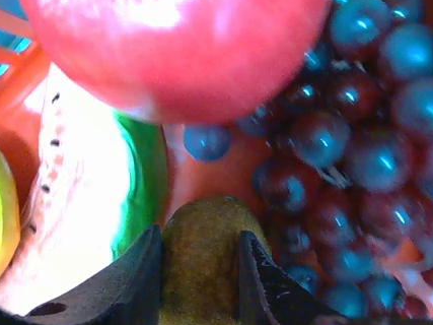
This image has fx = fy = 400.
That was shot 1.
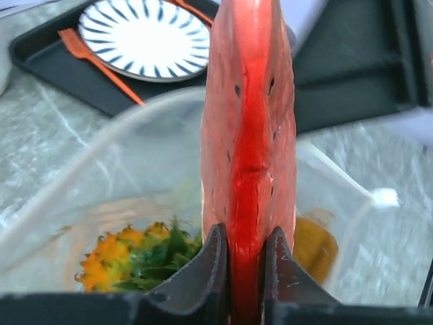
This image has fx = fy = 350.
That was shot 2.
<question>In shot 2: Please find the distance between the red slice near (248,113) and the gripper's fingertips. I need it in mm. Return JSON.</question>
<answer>{"estimate_mm": 67}</answer>
